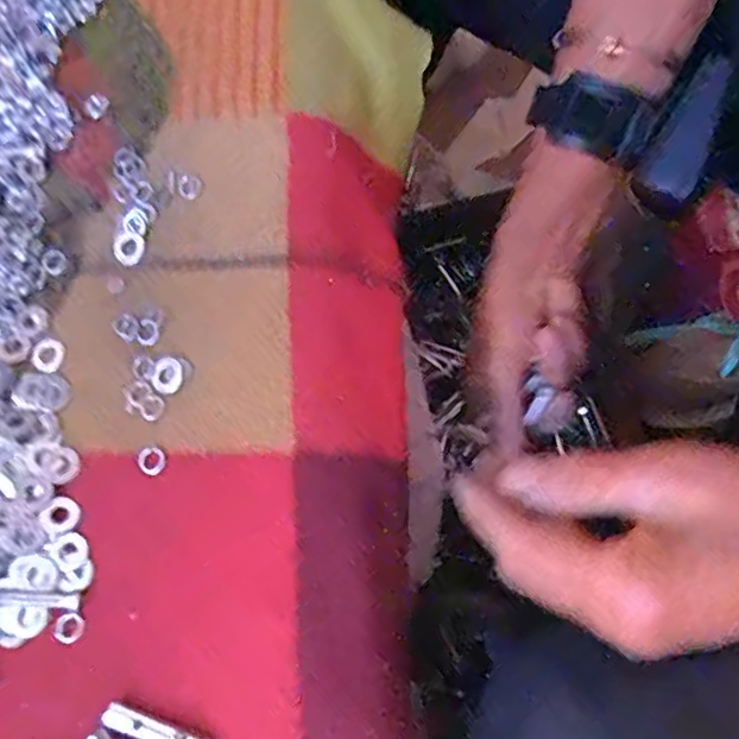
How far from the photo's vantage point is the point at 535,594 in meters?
0.238

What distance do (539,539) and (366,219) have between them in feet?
0.636

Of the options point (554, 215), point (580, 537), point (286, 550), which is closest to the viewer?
point (580, 537)

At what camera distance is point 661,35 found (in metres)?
0.351

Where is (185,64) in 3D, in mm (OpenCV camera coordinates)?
(-98, -163, 375)

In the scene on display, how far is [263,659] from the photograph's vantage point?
0.288 meters

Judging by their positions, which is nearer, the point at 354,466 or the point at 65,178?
the point at 354,466

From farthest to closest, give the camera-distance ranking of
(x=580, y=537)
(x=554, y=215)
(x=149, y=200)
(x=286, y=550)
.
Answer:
1. (x=554, y=215)
2. (x=149, y=200)
3. (x=286, y=550)
4. (x=580, y=537)

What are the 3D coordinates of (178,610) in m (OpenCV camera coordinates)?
(-0.081, 0.102, 0.298)

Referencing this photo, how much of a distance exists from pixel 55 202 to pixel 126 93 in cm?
7.0

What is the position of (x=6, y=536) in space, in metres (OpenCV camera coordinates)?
(-0.160, 0.074, 0.309)

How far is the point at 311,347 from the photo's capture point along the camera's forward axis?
323 mm

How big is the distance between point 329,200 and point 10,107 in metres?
0.177

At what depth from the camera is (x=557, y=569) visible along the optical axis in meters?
0.228

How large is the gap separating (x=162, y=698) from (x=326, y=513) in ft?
0.326

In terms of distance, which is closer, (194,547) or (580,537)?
(580,537)

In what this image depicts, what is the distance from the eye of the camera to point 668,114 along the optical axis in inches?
14.30

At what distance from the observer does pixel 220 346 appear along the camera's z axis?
1.068 ft

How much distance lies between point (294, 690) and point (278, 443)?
0.330 ft

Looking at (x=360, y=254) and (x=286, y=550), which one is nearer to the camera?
(x=286, y=550)

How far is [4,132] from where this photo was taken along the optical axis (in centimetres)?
36.4

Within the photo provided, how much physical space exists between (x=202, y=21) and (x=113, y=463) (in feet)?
0.790

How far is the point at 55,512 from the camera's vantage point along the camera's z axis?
1.035 feet
